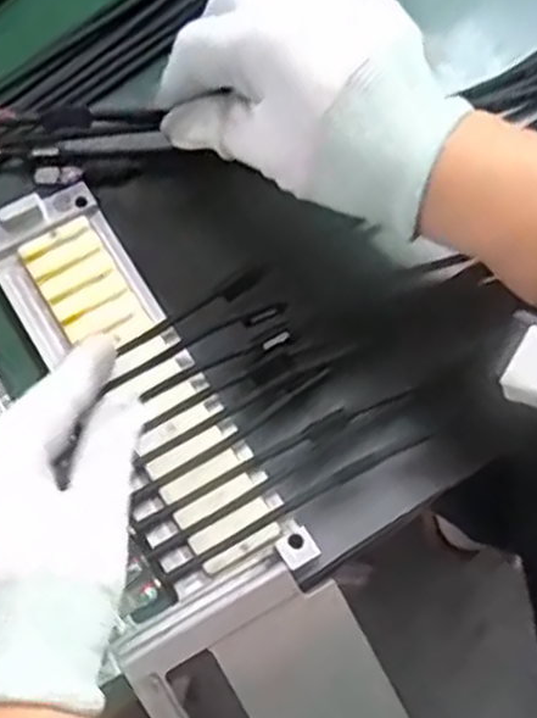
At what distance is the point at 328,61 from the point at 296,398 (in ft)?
0.42

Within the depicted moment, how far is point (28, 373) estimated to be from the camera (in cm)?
38.7

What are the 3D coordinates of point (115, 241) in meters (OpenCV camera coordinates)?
(-0.069, -0.051, 0.405)

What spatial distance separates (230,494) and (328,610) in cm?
6.1

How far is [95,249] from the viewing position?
0.40m

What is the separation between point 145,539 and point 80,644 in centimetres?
6.2

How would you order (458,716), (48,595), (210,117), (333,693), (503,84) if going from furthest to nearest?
1. (458,716)
2. (503,84)
3. (210,117)
4. (333,693)
5. (48,595)

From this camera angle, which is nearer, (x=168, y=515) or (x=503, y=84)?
(x=168, y=515)

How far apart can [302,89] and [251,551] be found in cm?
17.4

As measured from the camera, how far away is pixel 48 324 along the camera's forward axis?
15.31 inches

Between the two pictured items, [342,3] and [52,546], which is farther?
[342,3]

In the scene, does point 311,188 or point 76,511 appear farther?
point 311,188

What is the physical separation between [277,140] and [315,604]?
0.596 feet

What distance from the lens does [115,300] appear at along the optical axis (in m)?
0.39

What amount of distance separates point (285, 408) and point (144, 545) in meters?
0.08

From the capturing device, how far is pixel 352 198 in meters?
0.35

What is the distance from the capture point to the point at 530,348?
0.33 m

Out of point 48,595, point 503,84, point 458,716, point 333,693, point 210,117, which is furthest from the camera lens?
point 458,716

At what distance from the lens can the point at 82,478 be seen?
0.32m

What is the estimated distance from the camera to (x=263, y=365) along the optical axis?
0.37 metres

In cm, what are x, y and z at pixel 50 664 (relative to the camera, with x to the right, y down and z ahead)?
(-7.4, 10.4, 28.8)

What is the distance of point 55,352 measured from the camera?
0.38 m

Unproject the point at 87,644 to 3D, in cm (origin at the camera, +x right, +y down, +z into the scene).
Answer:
(-6.3, 9.9, 29.6)
